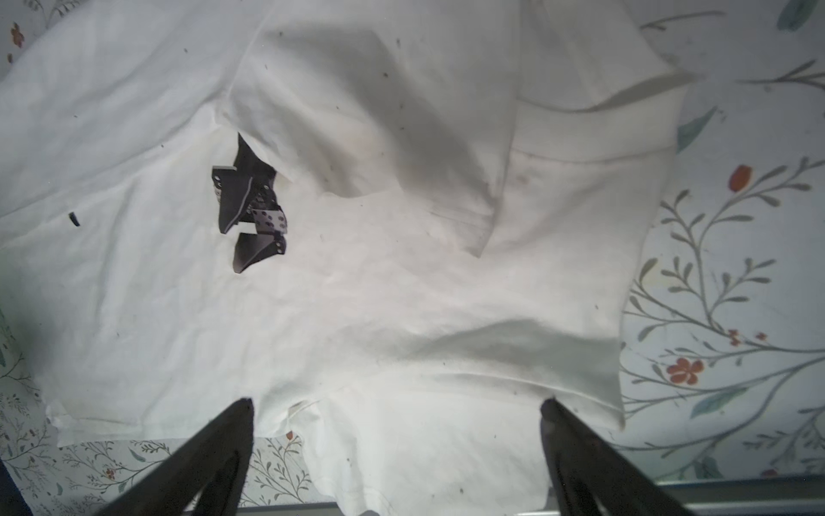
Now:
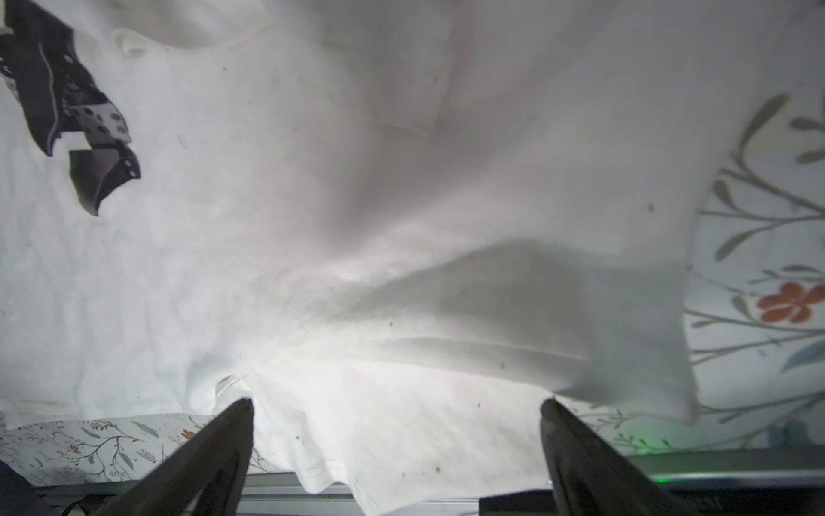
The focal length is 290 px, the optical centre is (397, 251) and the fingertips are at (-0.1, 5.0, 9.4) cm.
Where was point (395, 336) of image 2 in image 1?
[446, 372]
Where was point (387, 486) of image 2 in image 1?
[418, 508]
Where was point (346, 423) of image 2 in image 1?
[388, 450]
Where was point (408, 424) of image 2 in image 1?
[440, 451]
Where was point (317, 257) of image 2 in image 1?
[394, 316]
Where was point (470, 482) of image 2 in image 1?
[486, 503]
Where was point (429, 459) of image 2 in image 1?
[455, 482]
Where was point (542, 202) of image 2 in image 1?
[537, 297]
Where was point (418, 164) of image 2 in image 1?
[468, 268]
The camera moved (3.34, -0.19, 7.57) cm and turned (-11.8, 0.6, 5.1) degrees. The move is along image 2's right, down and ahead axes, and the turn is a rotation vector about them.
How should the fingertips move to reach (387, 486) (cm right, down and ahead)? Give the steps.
Match in image 1: (418, 508)
Lens distortion: small
Corrected for the turn = (418, 508) rotated by (11.8, -0.6, -5.1) degrees = (429, 414)
Shift in y = 414 - 486 = -72 px
Pixels from centre = 414 - 251 = 163 px
Depth = (focal length * move down - pixels from centre * move ahead) / shift = (290 * (-0.19) - 163 * 7.57) / (-72) = (-55.1 - 1233.91) / (-72) = -1289.01 / (-72) = 17.9 cm
Right of the camera ~ -0.6 cm
Down from the camera ~ 13.6 cm
Offset = (right, down, depth) - fingertips = (-0.6, 13.6, 17.9) - (-0.1, 5.0, 9.4) = (-0.5, 8.6, 8.5) cm
Between the fingers? no
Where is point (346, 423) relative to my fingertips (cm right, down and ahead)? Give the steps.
Match in image 1: (388, 450)
Lens distortion: small
Corrected for the turn = (388, 450) rotated by (11.8, -0.6, -5.1) degrees = (399, 372)
Shift in x = 399 - 346 = 53 px
Pixels from centre = 399 - 397 = 2 px
Depth = (focal length * move right - pixels from centre * move ahead) / shift = (290 * 3.34 - 2 * 7.57) / 53 = (968.6 - 15.14) / 53 = 953.46 / 53 = 18.0 cm
Right of the camera ~ -3.2 cm
Down from the camera ~ 10.0 cm
Offset = (right, down, depth) - fingertips = (-3.2, 10.0, 18.0) - (-0.1, 5.0, 9.4) = (-3.1, 5.0, 8.6) cm
Between the fingers? no
